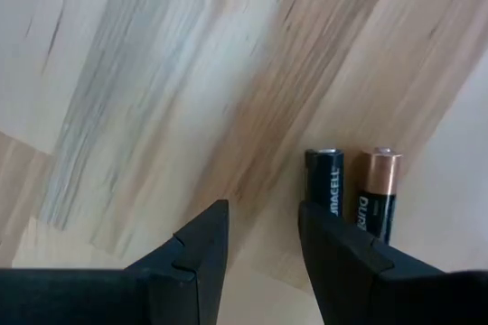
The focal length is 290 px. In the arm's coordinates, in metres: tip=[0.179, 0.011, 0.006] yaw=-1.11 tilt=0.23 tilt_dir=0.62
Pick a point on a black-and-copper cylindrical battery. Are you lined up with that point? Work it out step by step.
Black-and-copper cylindrical battery: pixel (324, 161)
Where the gripper would land: (264, 207)
Offset right in the picture ≈ 0.021 m
Offset up in the picture ≈ 0.021 m
Picture right, in the arm's axes = (cos(yaw), sin(yaw)) = (cos(-1.11), sin(-1.11)) = (0.445, -0.896)
Picture up, in the arm's axes = (-sin(yaw), cos(yaw)) = (0.896, 0.445)
Move = offset right × picture right + offset up × picture up = 0.021 × (0.445, -0.896) + 0.021 × (0.896, 0.445) = (0.028, -0.009) m
Goal = tip + move = (0.179, 0.011) + (0.028, -0.009) = (0.207, 0.002) m
Length of the move = √(0.028² + (-0.009)²) = 0.029 m
Lined up (within 0.02 m)? 0.029 ≥ 0.02, so no
